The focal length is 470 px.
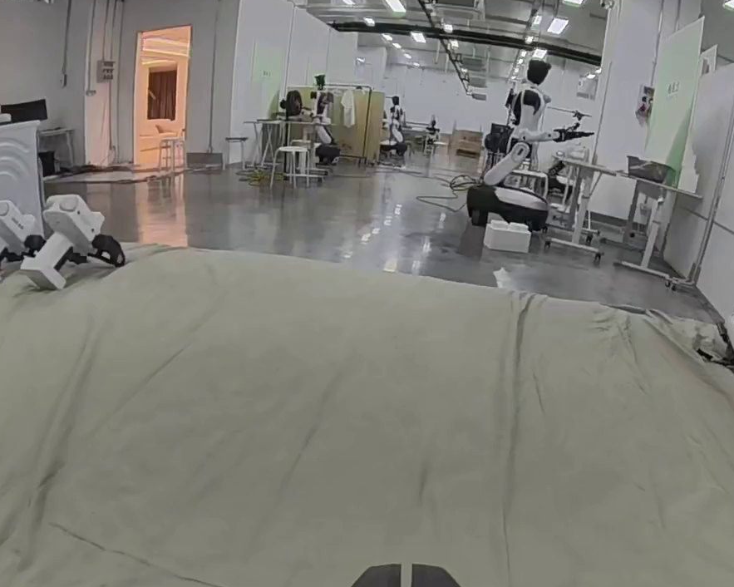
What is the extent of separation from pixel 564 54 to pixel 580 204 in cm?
384.5

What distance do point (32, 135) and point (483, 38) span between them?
6.159 metres

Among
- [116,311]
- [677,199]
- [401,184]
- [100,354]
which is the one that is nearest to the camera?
[100,354]

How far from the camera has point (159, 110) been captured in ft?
22.426

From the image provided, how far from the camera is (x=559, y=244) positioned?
143.13 inches

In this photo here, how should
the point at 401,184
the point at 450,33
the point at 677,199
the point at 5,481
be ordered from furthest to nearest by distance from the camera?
the point at 450,33, the point at 401,184, the point at 677,199, the point at 5,481

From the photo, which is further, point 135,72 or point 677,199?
point 135,72

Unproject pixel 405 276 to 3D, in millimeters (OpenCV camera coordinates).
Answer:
(78, -36, 972)

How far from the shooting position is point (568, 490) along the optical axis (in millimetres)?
397

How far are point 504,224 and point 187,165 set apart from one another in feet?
17.412

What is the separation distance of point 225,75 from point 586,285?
595.0 centimetres

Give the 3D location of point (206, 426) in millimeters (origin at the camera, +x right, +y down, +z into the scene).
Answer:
(-167, 131, 457)

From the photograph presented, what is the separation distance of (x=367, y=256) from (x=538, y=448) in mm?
2718

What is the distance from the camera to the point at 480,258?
10.483ft

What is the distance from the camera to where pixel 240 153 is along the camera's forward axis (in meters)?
6.781

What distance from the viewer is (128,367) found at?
554mm

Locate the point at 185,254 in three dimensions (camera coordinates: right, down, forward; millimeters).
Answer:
(-408, -96, 1029)

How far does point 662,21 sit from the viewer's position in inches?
176.29

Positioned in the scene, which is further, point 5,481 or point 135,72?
point 135,72

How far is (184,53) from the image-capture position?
6513mm

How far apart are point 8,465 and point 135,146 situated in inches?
298.37

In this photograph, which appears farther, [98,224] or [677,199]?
[677,199]

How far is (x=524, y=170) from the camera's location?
4444mm
